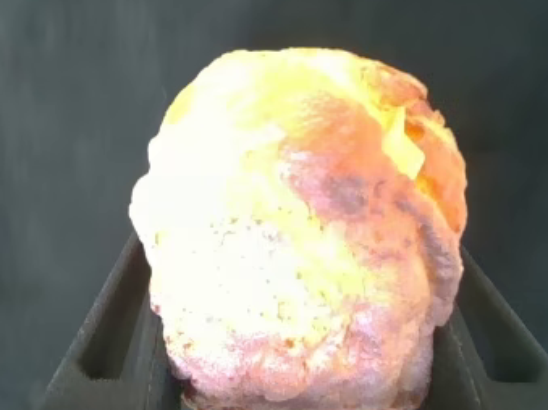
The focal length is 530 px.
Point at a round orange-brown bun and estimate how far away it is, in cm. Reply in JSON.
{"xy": [296, 242], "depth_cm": 7.6}
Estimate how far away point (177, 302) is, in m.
0.082
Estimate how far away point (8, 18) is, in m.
0.135
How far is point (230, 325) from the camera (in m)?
0.078
